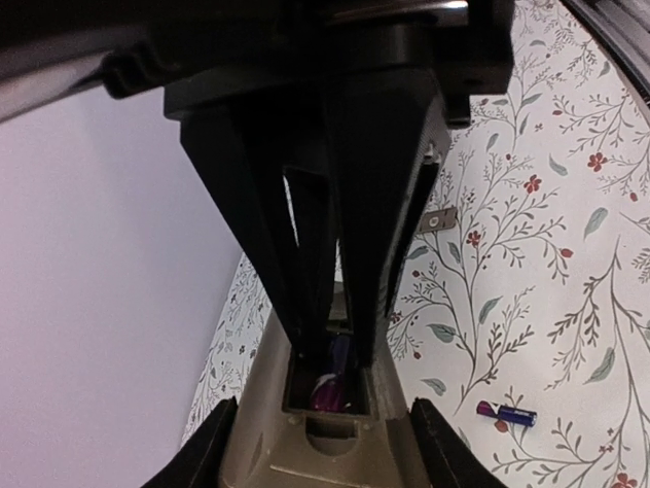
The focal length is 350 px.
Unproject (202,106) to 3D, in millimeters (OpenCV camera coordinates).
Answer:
(-30, -34, 78)

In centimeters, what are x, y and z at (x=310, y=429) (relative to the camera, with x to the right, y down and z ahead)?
(-0.4, 4.5, 7.7)

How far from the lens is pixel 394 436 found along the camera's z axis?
75 mm

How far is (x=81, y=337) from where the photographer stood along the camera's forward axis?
0.484m

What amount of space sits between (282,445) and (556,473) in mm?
196

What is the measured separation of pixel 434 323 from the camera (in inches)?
11.28

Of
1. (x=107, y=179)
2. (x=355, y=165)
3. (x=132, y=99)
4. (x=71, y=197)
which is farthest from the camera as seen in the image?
(x=132, y=99)

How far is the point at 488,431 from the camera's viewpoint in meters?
0.201

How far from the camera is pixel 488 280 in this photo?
0.265 meters

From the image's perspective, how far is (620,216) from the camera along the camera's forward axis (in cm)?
19.1

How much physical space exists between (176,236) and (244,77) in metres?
0.648

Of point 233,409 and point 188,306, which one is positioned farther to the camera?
point 188,306

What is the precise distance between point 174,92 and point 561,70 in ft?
1.278

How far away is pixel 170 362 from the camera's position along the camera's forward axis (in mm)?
577

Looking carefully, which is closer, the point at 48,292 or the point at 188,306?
the point at 48,292

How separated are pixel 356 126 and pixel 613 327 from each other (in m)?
0.218

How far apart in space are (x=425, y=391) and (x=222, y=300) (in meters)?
0.517

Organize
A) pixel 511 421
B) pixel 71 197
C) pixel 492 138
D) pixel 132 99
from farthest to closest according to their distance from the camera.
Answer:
pixel 132 99
pixel 71 197
pixel 492 138
pixel 511 421

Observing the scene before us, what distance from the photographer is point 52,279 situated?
1.557ft

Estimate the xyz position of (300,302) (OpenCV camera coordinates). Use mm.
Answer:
(-7, 16, 96)

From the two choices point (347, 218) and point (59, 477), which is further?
point (59, 477)

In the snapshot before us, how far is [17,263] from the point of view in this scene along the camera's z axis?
0.436 metres

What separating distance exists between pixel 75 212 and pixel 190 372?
0.367 meters
